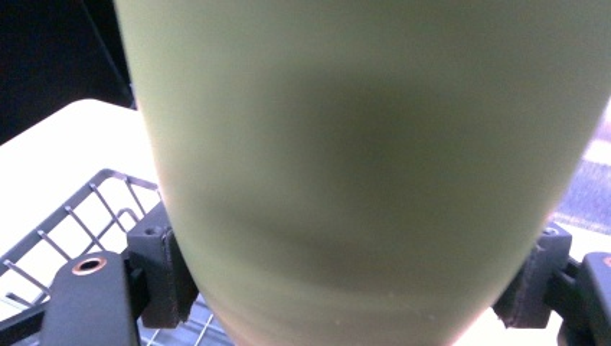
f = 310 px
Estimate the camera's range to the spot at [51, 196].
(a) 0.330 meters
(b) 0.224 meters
a
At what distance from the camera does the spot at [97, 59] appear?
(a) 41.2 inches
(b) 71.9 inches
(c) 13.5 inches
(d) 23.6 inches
a
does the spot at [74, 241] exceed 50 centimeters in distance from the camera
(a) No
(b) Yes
a
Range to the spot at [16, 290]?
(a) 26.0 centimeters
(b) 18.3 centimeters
a
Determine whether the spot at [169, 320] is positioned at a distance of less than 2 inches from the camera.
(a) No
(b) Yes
a
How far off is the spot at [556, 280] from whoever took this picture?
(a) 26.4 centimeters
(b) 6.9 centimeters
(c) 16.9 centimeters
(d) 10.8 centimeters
b
